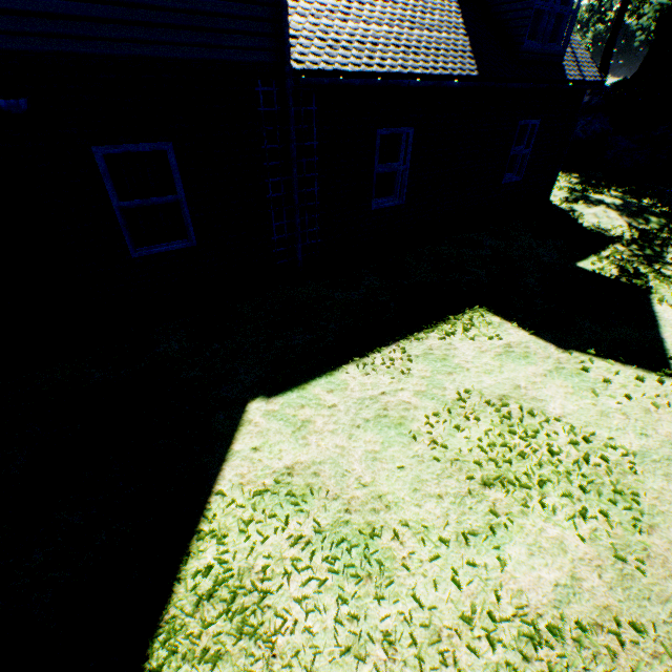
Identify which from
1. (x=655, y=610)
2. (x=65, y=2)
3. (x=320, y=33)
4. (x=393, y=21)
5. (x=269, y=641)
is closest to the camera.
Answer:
(x=269, y=641)

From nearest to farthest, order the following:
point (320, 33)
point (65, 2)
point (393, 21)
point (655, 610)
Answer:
point (655, 610)
point (65, 2)
point (320, 33)
point (393, 21)

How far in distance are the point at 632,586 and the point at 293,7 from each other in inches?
345

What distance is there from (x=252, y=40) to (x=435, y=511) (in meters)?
6.68

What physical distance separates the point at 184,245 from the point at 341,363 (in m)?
3.46

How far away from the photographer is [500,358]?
17.1 feet

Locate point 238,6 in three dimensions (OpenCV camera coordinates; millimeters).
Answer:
(-1353, -4585, 4680)

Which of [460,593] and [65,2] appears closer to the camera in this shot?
[460,593]

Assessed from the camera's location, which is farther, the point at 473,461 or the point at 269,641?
the point at 473,461

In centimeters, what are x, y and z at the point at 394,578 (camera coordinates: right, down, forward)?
(49, 205, 285)

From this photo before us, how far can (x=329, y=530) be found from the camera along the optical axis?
3150 millimetres

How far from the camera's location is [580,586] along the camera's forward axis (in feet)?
9.25

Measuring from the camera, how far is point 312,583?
2816mm

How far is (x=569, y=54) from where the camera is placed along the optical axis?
31.6 ft

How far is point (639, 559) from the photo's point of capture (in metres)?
2.96

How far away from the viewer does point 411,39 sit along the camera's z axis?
673 cm

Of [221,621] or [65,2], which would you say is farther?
[65,2]

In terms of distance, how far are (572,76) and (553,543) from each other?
11798mm

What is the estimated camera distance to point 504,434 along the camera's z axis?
13.3 feet

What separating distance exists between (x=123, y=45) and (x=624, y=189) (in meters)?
17.8

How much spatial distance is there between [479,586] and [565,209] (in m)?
12.0

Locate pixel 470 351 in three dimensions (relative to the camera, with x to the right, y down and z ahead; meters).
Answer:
(2.14, 0.24, 5.34)

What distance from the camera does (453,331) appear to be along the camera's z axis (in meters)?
5.65
